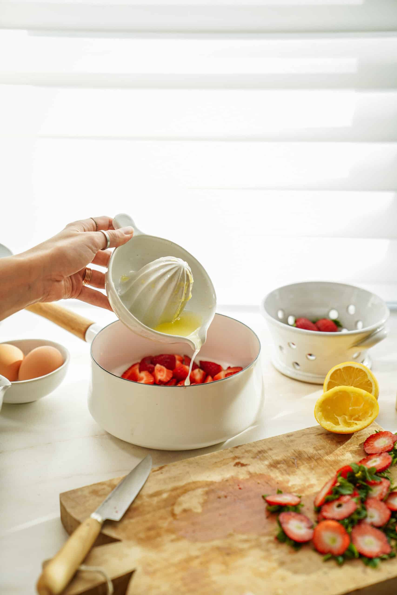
How far apart, point to point, are the ceramic citrus juicer at x=159, y=288 and the white colander bowl at x=322, y=345, in centimeters?
21.2
Give the depth of the white colander bowl at x=322, y=345 relative to the camera. [centimeters]
85.0
How far is the white saucepan from where the picture was taken, in centimeters?
70.2
I'm checking: the brown egg at x=40, y=362 further than 30 cm from the camera?
Yes
